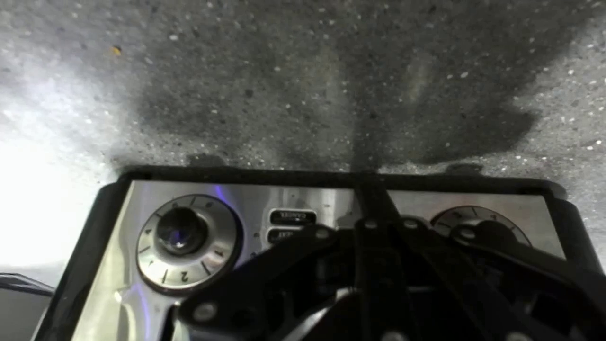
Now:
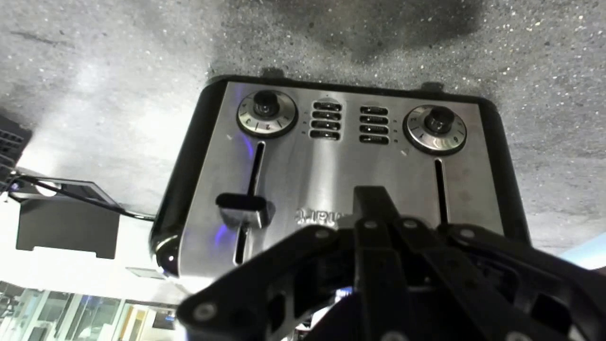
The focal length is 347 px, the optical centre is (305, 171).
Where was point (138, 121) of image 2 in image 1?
[37, 219]
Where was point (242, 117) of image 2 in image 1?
[142, 258]
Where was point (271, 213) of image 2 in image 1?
out of view
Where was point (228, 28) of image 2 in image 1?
[108, 105]
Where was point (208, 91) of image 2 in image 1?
[105, 197]
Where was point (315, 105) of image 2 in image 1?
[273, 217]
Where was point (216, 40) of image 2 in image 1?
[99, 123]
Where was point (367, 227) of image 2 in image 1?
on the gripper
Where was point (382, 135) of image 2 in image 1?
hidden
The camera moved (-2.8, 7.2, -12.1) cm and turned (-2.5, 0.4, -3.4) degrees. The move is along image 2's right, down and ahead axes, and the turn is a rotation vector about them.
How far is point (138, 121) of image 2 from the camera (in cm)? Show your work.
Same point in image 1: (37, 219)
Lens distortion: small
With the camera's turn undone = (37, 219) rotated by (2.5, -0.4, 3.4) degrees = (32, 188)
Shift in x = 32 - 138 = -106 px
Pixels from centre = 32 - 305 = -273 px
Depth = (focal length * move right - pixels from centre * move ahead) / shift = (347 * (-2.8) - (-273) * (-12.1)) / (-106) = (-971.6 - 3303.3) / (-106) = -4274.9 / (-106) = 40.3 cm
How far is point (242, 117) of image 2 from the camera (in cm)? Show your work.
Same point in image 1: (142, 258)
Lens distortion: small
With the camera's turn undone = (142, 258) rotated by (2.5, -0.4, 3.4) degrees = (136, 233)
Shift in y = 233 - 117 = 116 px
Pixels from centre = 233 - 171 = 62 px
Depth = (focal length * move down - pixels from centre * move ahead) / shift = (347 * 7.2 - 62 * (-12.1)) / 116 = (2498.4 - (-750.2)) / 116 = 3248.6 / 116 = 28.0 cm
